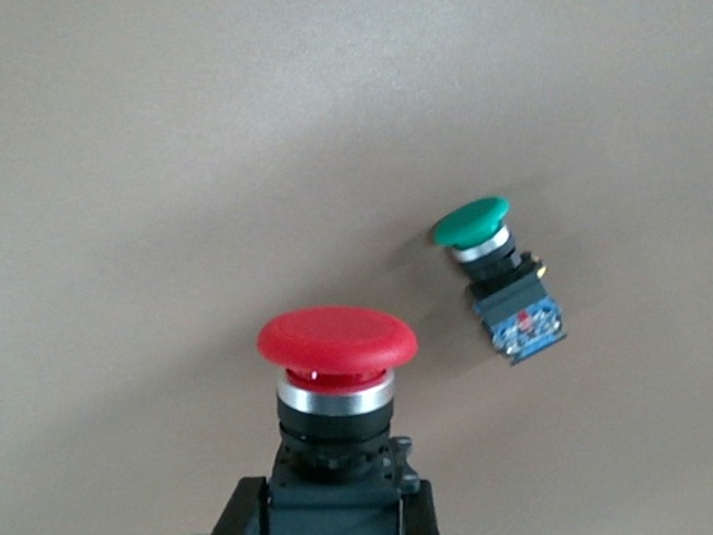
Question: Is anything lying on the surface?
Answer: Yes, a push button is lying on it.

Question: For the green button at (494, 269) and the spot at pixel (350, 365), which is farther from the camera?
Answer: green button at (494, 269)

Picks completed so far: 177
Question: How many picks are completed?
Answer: 177 picks have been completed so far.

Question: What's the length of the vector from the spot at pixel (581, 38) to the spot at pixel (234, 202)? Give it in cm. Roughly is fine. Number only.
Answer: 19

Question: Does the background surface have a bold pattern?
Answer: No, it looks plain, with only soft shadows and a faint sheen.

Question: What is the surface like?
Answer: A plain beige-grey surface

